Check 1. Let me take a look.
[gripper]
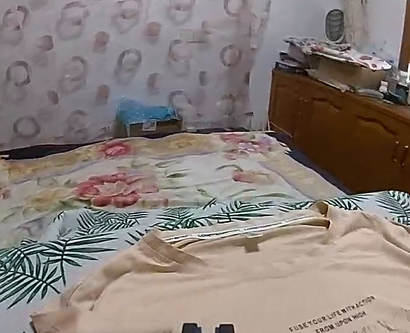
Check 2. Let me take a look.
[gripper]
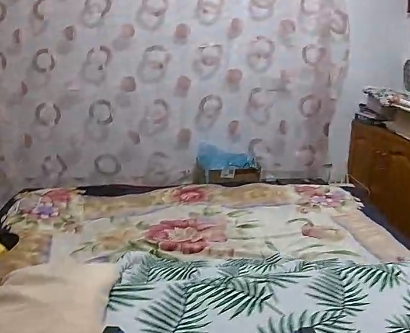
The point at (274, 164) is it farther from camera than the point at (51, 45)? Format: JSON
{"estimate": true}
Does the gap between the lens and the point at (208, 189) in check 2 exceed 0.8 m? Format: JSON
{"estimate": true}
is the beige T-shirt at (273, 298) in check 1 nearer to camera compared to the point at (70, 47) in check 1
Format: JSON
{"estimate": true}
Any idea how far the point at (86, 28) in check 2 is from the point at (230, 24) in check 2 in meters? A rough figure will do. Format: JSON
{"estimate_m": 0.8}
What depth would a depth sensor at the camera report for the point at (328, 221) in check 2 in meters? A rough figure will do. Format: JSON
{"estimate_m": 1.3}
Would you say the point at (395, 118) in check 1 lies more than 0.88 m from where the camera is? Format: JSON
{"estimate": true}
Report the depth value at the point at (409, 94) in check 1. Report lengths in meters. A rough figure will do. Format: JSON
{"estimate_m": 1.7}
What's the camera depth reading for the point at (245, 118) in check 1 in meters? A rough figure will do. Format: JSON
{"estimate_m": 2.4}
